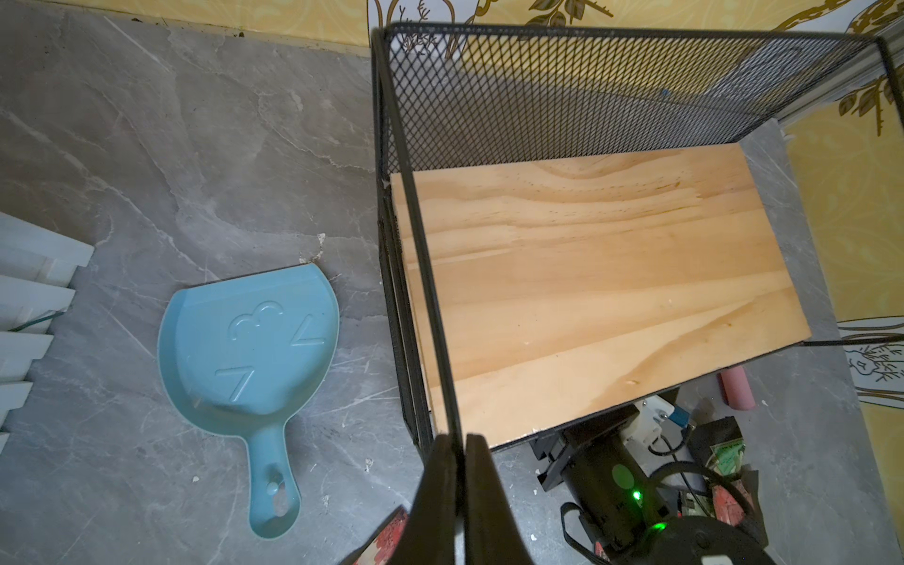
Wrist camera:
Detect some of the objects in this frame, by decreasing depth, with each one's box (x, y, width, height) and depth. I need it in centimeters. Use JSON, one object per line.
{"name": "pink cylinder", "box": [719, 366, 37, 45], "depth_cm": 38.9}
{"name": "blue plastic dustpan", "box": [158, 264, 181, 275], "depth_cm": 28.6}
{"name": "light wooden board", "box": [391, 144, 419, 302], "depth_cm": 19.2}

